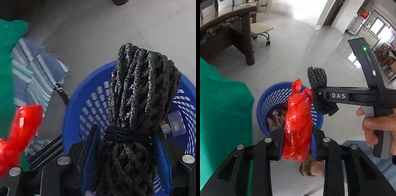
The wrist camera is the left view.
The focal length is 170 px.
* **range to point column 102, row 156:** 0.10m
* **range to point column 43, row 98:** 0.49m
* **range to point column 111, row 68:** 0.29m
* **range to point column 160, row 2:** 0.54m
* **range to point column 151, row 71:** 0.09m
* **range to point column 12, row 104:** 0.20m
